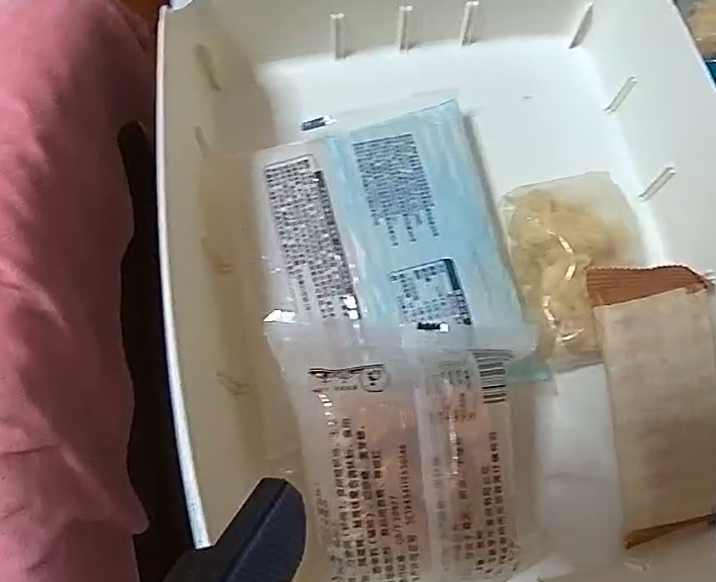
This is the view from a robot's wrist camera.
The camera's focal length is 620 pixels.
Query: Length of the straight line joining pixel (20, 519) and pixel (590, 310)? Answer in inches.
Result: About 16.5in.
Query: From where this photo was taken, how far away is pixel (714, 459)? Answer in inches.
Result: 9.5in or so.
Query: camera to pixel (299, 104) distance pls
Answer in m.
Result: It's about 0.333m away.
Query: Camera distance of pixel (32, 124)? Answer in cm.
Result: Its depth is about 48.7cm.
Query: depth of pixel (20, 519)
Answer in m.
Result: Somewhere near 0.397m.
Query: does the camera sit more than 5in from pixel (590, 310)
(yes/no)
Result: Yes
